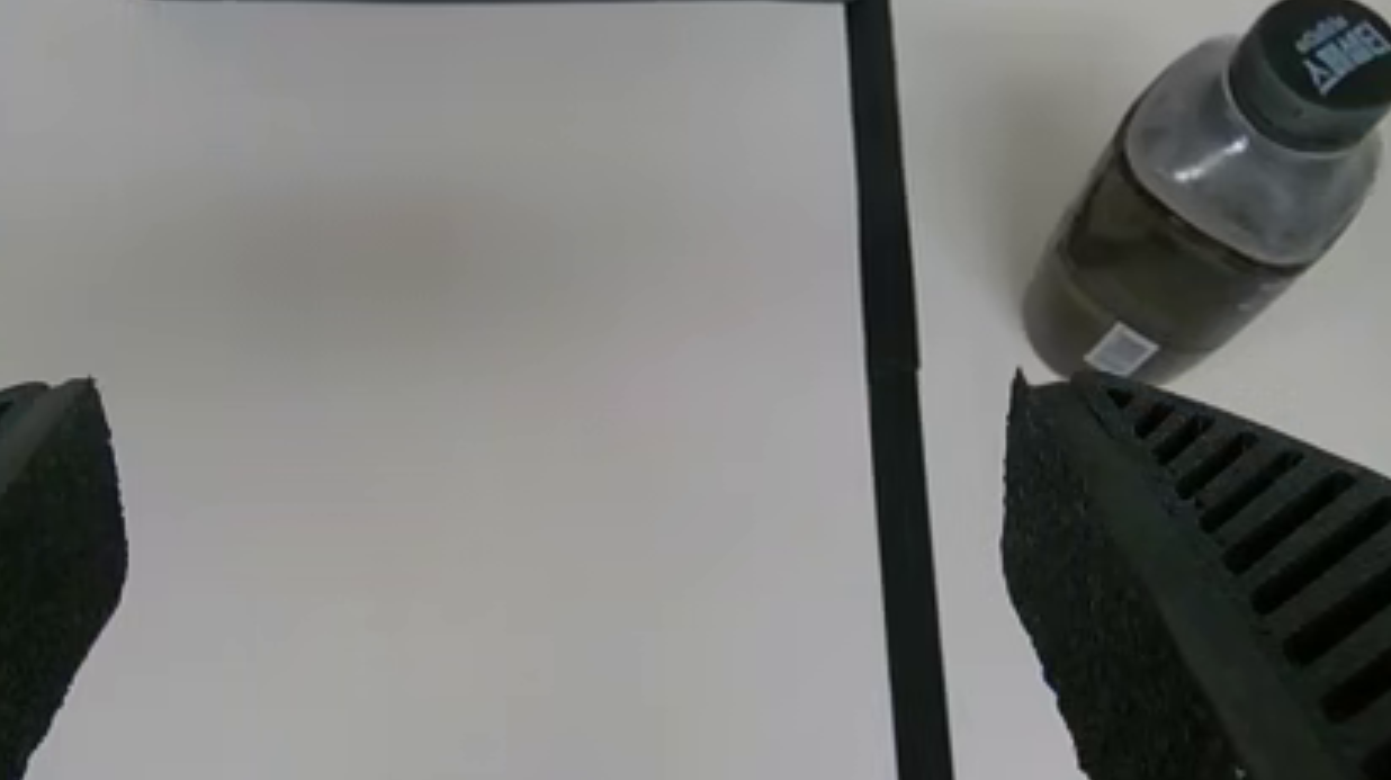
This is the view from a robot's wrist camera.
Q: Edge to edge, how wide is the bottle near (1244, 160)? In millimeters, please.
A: 65 mm
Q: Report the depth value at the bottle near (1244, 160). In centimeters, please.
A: 34.9 cm
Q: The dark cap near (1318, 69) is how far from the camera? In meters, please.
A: 0.330 m
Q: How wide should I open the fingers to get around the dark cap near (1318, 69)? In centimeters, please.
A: 4.1 cm
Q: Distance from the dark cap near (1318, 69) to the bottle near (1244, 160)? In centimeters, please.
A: 3.0 cm
